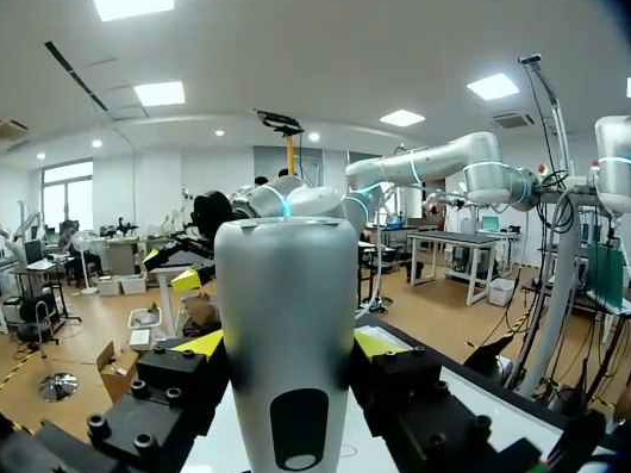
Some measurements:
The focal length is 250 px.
* **direct distance the cup at x=286, y=322–the probe at x=287, y=369:** 0.02 m
* **point x=360, y=134 distance from lens:** 4.64 m
* **point x=185, y=103/the probe at x=287, y=369 closer to camera:** the probe at x=287, y=369
* **nearest to cam (the cup at x=286, y=322|point x=283, y=165):** the cup at x=286, y=322
* **3D dist point x=330, y=236 to point x=167, y=137:** 4.81 m
* **distance from point x=283, y=165 to point x=360, y=134:** 1.77 m
* **range point x=160, y=191 to point x=80, y=193:** 2.05 m
